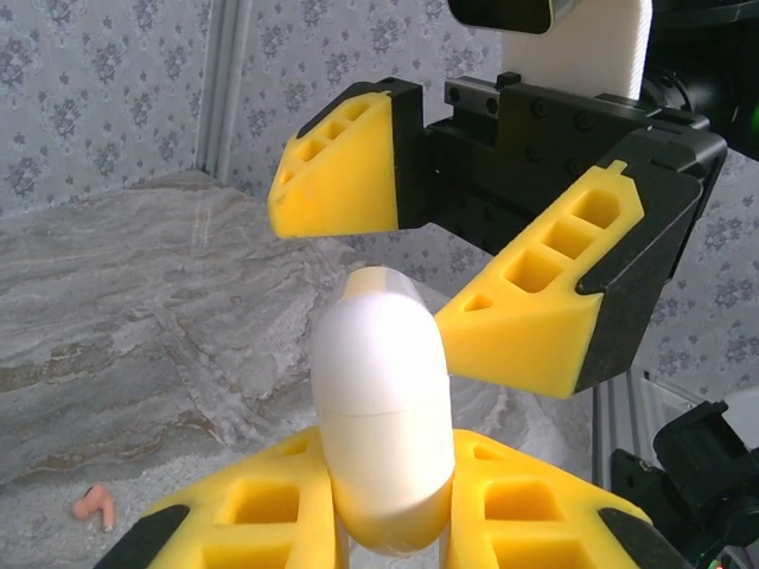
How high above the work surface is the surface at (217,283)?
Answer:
0.000 meters
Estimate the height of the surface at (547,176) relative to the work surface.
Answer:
0.313 meters
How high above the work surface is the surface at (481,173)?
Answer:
0.300 meters
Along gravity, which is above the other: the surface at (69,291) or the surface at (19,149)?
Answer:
the surface at (19,149)
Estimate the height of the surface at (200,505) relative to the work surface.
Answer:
0.284 meters
